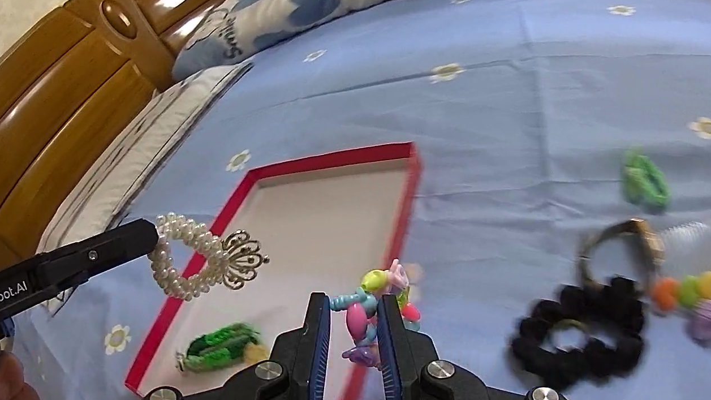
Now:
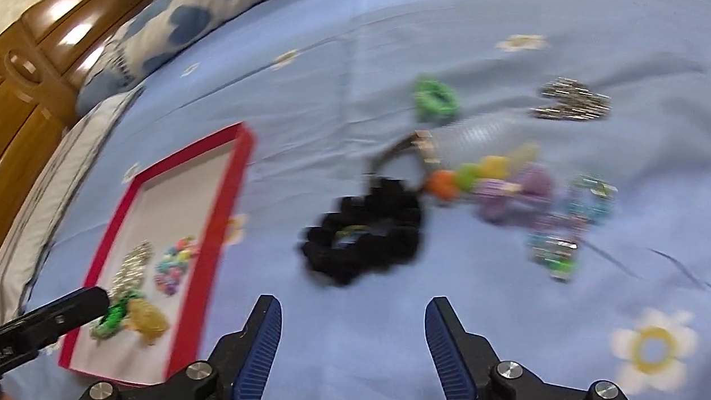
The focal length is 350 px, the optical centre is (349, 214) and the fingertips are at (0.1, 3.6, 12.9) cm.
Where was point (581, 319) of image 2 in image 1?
out of view
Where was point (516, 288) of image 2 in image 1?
out of view
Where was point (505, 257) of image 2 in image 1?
[704, 382]
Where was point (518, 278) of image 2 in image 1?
out of view
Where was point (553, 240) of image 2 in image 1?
out of view
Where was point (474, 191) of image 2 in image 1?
[695, 309]
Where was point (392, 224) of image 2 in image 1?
[619, 332]
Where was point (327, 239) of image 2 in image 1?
[541, 332]
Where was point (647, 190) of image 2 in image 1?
out of view
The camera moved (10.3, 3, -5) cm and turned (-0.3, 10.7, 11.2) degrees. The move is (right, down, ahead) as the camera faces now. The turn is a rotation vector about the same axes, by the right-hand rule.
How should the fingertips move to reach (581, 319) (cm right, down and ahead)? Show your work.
Same point in image 1: out of view, so can't triangulate
Estimated depth ≈ 14.3 cm
Right of the camera ≈ 11.7 cm
Down from the camera ≈ 5.3 cm
Offset = (right, down, depth) − fingertips = (11.7, 5.3, 14.3) − (0.1, 3.6, 12.9) = (11.6, 1.7, 1.4) cm
Would the fingertips close on that exact spot? no
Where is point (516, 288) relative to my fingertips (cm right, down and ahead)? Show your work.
Same point in image 1: out of view, so can't triangulate
Estimated depth ≈ 17.1 cm
Right of the camera ≈ 9.0 cm
Down from the camera ≈ 4.0 cm
Offset = (right, down, depth) − fingertips = (9.0, 4.0, 17.1) − (0.1, 3.6, 12.9) = (8.9, 0.4, 4.2) cm
Would the fingertips close on that exact spot? no
